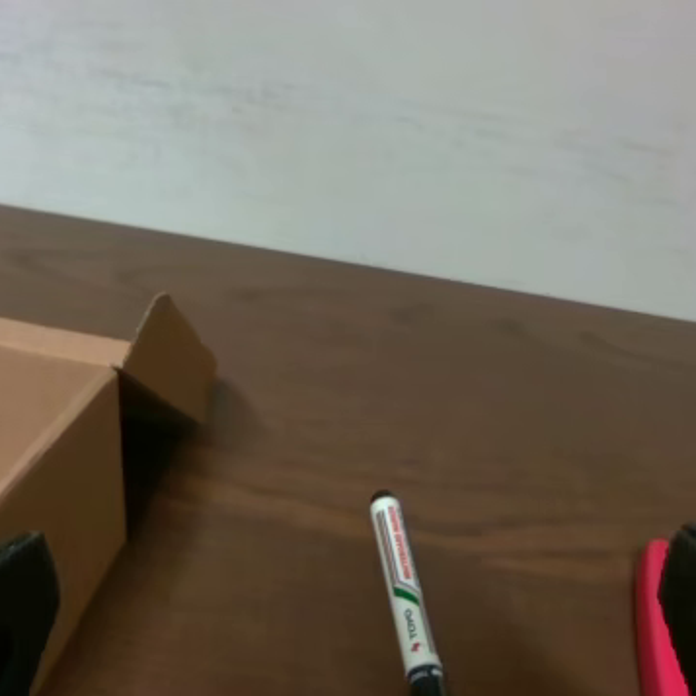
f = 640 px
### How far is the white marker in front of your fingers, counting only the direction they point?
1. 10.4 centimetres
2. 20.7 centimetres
1.

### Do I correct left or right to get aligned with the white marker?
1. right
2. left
1.

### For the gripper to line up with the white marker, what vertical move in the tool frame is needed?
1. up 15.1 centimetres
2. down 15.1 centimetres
2.

